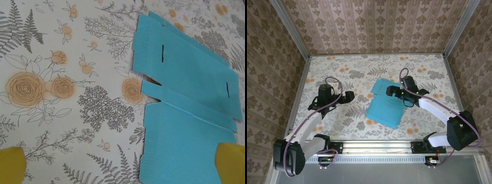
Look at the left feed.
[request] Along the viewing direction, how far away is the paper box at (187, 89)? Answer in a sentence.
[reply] It's about 35.9 cm away.
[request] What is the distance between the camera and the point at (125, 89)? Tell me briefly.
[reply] Maybe 28.0 cm.
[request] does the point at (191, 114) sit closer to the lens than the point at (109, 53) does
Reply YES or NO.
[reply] NO
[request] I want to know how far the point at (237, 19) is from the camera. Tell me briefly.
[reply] Looks like 60.9 cm.
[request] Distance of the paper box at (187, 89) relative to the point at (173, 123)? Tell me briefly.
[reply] Just about 8.1 cm.
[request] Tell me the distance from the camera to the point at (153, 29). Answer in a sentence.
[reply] Its depth is about 35.6 cm.
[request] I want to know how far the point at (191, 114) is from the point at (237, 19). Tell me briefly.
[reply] Estimated: 45.2 cm.
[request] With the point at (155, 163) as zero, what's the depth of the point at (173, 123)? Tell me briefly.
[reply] Roughly 4.3 cm.
